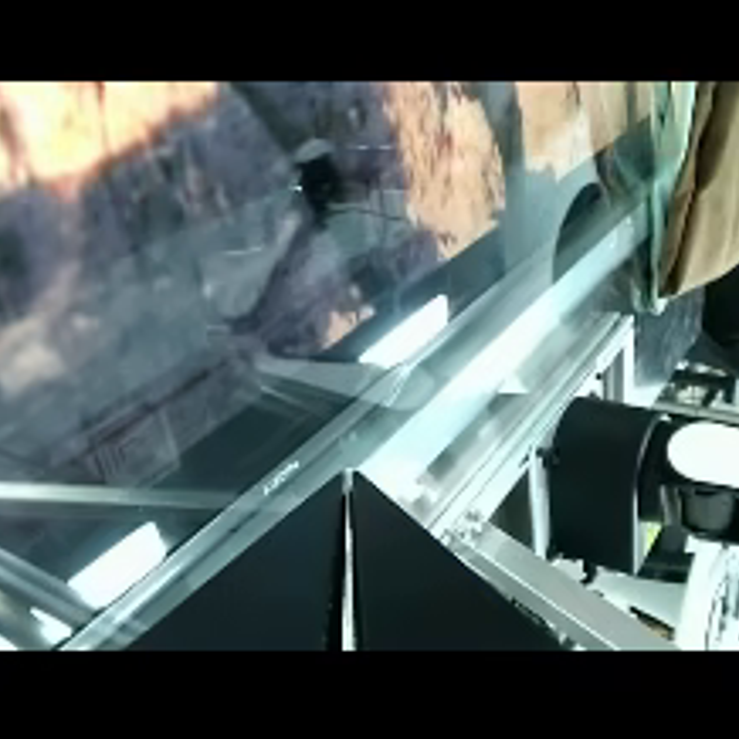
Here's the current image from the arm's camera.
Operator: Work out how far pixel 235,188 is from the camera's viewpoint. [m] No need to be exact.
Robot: approx. 0.37 m
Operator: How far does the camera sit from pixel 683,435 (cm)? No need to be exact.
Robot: approx. 63 cm
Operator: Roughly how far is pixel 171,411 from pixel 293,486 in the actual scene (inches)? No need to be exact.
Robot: approx. 4 in
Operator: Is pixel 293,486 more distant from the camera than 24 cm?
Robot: yes
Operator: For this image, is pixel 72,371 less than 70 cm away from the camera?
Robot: yes
